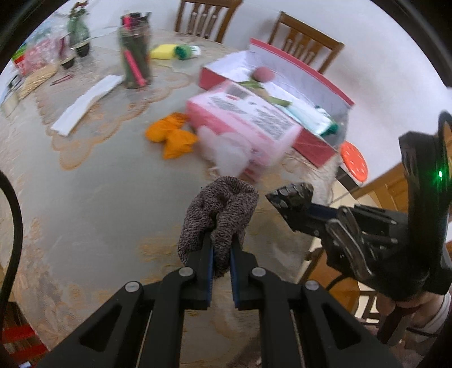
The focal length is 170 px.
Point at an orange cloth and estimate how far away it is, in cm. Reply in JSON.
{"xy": [179, 141], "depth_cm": 20.5}
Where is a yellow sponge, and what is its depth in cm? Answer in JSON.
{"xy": [163, 51], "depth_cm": 30.9}
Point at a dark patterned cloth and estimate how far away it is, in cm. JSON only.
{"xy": [223, 207], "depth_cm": 12.4}
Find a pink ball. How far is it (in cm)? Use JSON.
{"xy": [262, 74], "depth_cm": 31.3}
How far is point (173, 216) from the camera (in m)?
0.195
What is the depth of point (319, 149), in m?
0.235
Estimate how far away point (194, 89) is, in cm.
28.9
